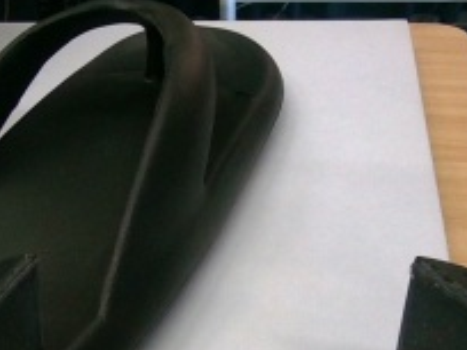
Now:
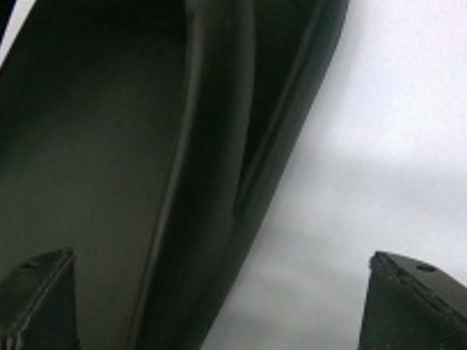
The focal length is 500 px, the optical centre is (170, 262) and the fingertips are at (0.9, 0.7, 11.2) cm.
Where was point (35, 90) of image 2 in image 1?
[36, 144]
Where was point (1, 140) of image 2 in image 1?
out of view
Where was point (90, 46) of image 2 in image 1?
[84, 122]
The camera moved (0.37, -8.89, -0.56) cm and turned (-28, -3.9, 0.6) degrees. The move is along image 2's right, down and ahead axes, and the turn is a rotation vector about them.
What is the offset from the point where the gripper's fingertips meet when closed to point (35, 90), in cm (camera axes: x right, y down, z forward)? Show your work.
In image 1: (36, 144)
Lens distortion: small
Corrected for the turn = (36, 144) rotated by (28, 3.9, -0.6) degrees = (36, -169)
Disparity in y = -169 - 90 = -259 px
Pixels from centre = -169 - 262 = -431 px
Depth = (focal length * move down - pixels from centre * move ahead) / disparity = (500 * (-8.89) - (-431) * (-0.56)) / (-259) = (-4445 - 241.36) / (-259) = -4686.36 / (-259) = 18.1 cm
Right of the camera = (x - centre x) * depth / focal length = (35 - 170) * 18.1 / 500 = -4.9 cm
Down from the camera = (y - centre y) * depth / focal length = (90 - 262) * 18.1 / 500 = -6.2 cm
Offset = (right, down, depth) - fingertips = (-4.9, -6.2, 18.1) - (0.9, 0.7, 11.2) = (-5.8, -6.9, 6.9) cm
Between the fingers? no
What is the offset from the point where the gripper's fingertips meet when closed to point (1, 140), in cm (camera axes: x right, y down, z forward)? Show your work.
In image 1: out of view, so can't triangulate
Depth by eye ~ 16.7 cm
Right of the camera = (x - centre x) * depth / focal length = (1 - 170) * 16.7 / 500 = -5.6 cm
Down from the camera = (y - centre y) * depth / focal length = (140 - 262) * 16.7 / 500 = -4.1 cm
Offset = (right, down, depth) - fingertips = (-5.6, -4.1, 16.7) - (0.9, 0.7, 11.2) = (-6.5, -4.8, 5.5) cm
Between the fingers? no
